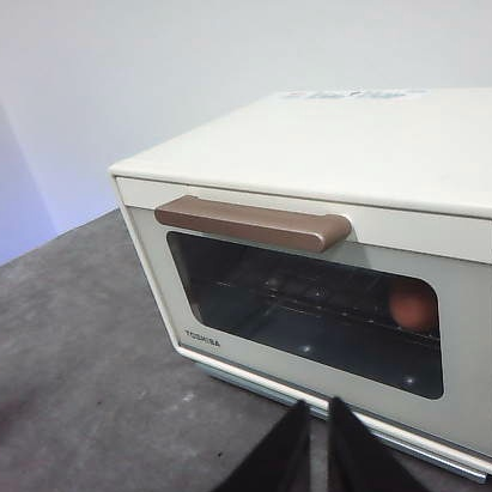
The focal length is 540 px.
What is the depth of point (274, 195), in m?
0.316
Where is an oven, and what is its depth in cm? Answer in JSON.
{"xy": [402, 155], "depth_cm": 31.8}
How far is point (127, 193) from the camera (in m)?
0.401
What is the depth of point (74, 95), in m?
0.901
